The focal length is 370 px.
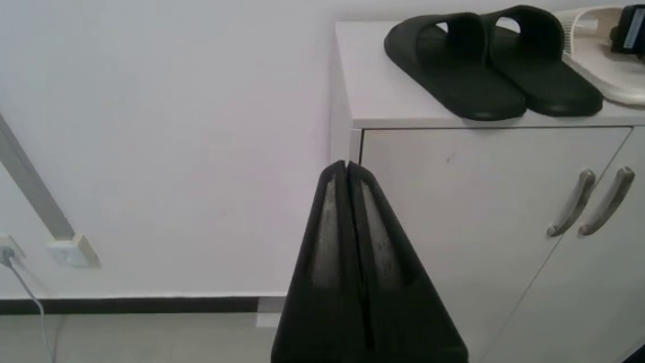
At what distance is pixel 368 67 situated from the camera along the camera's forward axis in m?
0.372

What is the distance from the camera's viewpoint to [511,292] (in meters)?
0.479

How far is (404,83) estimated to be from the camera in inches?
13.61

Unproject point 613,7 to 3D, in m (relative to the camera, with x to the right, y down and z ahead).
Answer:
(0.289, -0.173, 0.368)

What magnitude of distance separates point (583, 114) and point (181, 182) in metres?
0.594

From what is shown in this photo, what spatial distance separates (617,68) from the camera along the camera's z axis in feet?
1.160

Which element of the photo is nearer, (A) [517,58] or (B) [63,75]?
(A) [517,58]

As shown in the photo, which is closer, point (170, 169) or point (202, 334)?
point (170, 169)

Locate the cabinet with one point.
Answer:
(464, 231)

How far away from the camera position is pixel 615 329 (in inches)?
22.11

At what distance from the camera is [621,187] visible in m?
0.355

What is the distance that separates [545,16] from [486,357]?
0.522 m

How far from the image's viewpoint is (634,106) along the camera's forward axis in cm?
33.3

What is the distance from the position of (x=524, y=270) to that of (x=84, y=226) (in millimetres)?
770

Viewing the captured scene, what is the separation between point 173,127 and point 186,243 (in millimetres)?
276

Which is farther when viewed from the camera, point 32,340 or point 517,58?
point 32,340

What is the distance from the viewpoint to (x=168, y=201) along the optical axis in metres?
0.685

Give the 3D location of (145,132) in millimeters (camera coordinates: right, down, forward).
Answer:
(-292, -80, 594)
